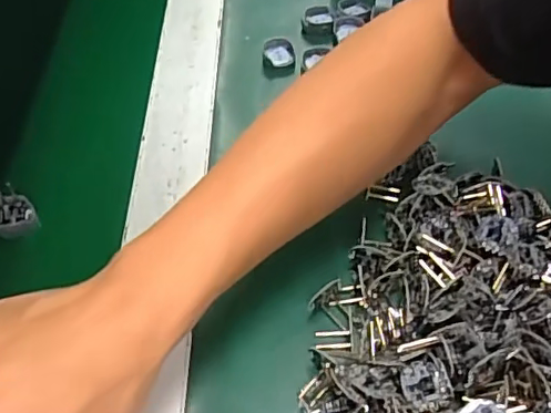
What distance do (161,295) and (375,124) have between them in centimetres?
14.1

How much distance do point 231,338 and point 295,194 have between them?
3.78 inches

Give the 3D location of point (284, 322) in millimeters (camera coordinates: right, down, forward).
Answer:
(5, 67, 357)

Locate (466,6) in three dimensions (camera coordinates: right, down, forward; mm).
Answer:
(99, -104, 323)

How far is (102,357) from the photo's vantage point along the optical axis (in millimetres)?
267

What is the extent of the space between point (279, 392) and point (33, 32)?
1318 mm

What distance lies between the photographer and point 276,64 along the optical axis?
0.496 m

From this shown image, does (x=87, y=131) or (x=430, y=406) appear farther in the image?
(x=87, y=131)

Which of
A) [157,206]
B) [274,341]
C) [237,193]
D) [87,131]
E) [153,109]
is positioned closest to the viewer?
[237,193]

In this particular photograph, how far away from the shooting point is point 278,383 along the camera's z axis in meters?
0.339

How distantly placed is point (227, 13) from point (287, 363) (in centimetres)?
32.2

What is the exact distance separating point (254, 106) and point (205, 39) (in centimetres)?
8.3

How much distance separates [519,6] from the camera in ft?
0.989

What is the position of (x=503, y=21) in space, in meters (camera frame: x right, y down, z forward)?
(0.114, -0.092, 0.310)

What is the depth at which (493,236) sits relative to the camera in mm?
361

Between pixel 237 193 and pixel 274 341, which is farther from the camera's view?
pixel 274 341

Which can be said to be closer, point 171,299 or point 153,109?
point 171,299

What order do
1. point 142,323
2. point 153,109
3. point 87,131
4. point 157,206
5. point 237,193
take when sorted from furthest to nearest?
point 87,131 → point 153,109 → point 157,206 → point 237,193 → point 142,323

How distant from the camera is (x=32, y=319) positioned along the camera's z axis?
0.273 meters

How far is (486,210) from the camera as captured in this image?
375mm

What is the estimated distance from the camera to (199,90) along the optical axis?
48.5 cm

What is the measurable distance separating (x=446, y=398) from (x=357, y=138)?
0.455 feet

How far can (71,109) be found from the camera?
795 millimetres
